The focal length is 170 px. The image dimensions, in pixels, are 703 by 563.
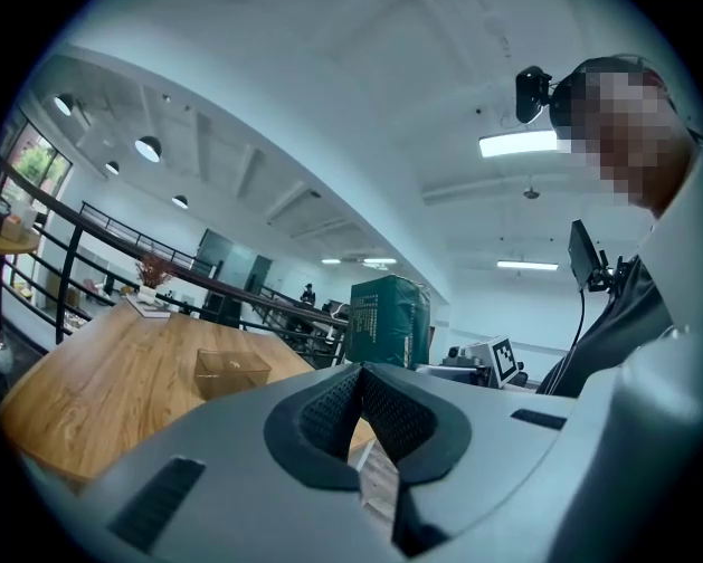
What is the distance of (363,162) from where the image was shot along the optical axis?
1930 mm

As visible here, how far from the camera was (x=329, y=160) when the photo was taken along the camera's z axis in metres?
1.56

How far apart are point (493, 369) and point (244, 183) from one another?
20.149ft

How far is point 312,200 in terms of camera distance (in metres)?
4.12

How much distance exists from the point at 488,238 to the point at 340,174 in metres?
3.57

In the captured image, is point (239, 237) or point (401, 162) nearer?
point (401, 162)

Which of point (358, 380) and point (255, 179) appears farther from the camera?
point (255, 179)

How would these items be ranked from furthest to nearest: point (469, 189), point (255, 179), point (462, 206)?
point (255, 179) > point (462, 206) > point (469, 189)

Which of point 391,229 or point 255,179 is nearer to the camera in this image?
point 391,229

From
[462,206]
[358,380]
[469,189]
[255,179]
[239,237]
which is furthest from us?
[239,237]

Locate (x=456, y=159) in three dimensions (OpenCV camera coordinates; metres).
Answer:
(1.617, -1.901, 2.004)

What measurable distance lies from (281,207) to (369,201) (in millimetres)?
3684

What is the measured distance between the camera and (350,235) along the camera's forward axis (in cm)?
522.7

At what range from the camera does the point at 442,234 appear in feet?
12.08

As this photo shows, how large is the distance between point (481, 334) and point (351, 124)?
5265mm

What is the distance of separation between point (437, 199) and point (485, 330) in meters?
3.55

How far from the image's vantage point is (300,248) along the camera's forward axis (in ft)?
21.51

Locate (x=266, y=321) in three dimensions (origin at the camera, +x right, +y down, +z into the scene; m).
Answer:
(-2.013, 0.944, 3.731)

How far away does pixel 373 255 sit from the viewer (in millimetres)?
5542

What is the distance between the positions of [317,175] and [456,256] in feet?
13.55

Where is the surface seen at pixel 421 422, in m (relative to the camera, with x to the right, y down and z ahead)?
(0.029, 0.059, 0.055)

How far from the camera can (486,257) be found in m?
3.61

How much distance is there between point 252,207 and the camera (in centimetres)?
520.5
